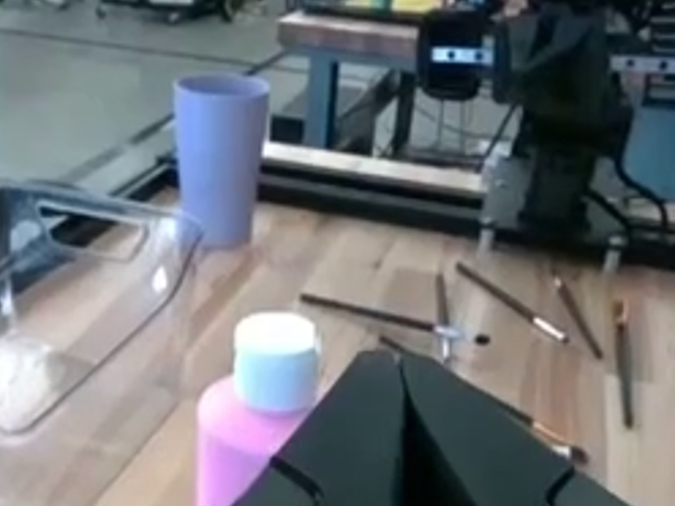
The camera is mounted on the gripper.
- Is it point (600,439) or point (504,425) that's closer to the camera?
= point (504,425)
- quick q: point (44,47) under 3 m from the cam? (yes/no)
= no
- Nearer to camera: point (425,325), or point (336,433)?
= point (336,433)
- How far from the camera would you say point (63,1) is (m)?
= 5.532
- how far is it point (600,439) to point (44,47)
Answer in m.
= 5.032
- In this picture, how far from the camera is point (273,248) (m)?
= 0.738
